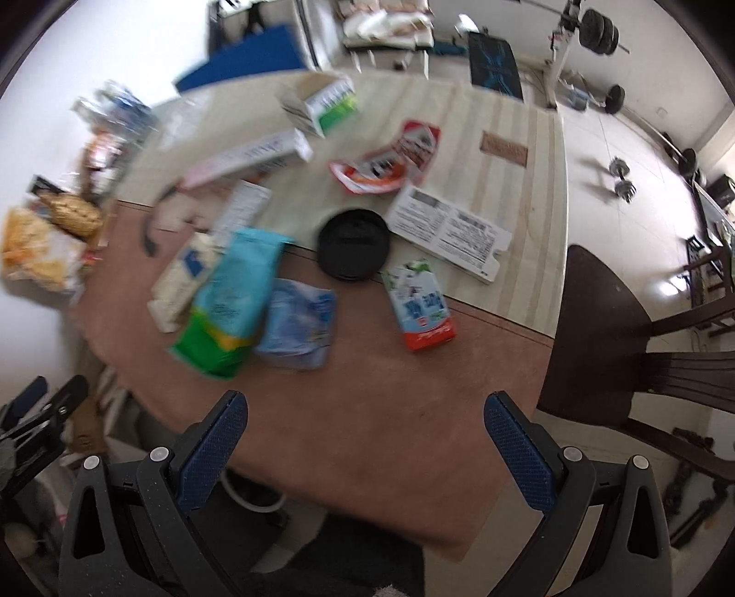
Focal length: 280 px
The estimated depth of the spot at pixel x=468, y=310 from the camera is 31 centimeters.
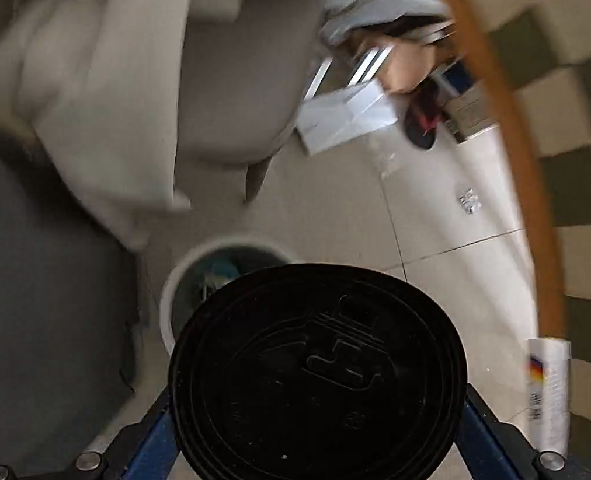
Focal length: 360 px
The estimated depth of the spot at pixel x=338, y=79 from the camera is 90 centimeters.
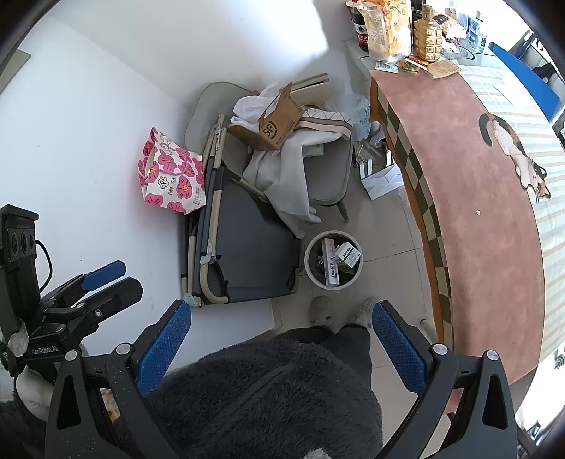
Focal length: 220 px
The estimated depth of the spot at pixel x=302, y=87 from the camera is 76 centimeters.
